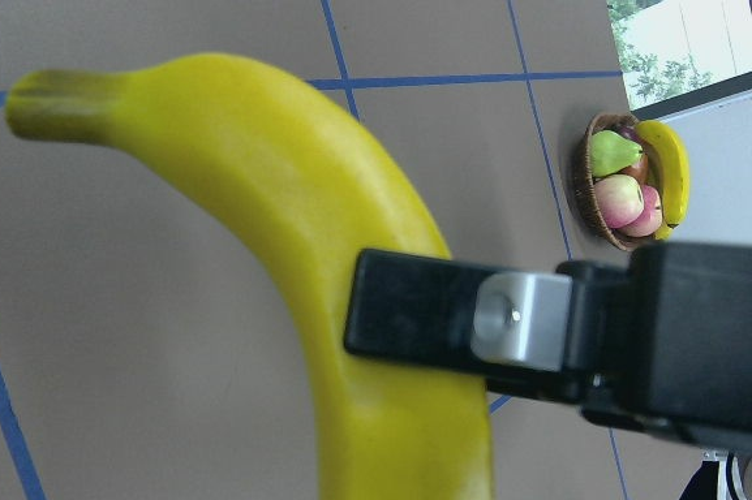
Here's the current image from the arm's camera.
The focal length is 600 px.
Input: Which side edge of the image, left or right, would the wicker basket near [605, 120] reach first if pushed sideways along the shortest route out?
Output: right
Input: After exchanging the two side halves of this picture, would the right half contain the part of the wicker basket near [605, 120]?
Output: no
